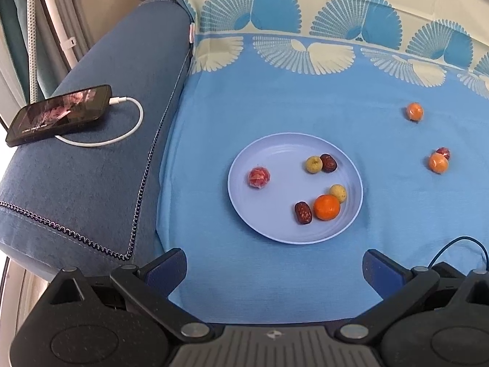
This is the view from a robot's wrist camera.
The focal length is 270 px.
Q: What's the camera's distance to the small orange fruit near column 327, row 206? (in centimetres) No need to be exact. Answer in JSON.
A: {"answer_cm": 36}
Q: I need the width of the small orange fruit near column 327, row 206. (in centimetres) No need to be exact. Answer in JSON.
A: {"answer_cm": 4}
Q: distance from camera to the yellow fruit near column 337, row 189? (in centimetres) No need to be exact. Answer in JSON.
A: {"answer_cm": 38}
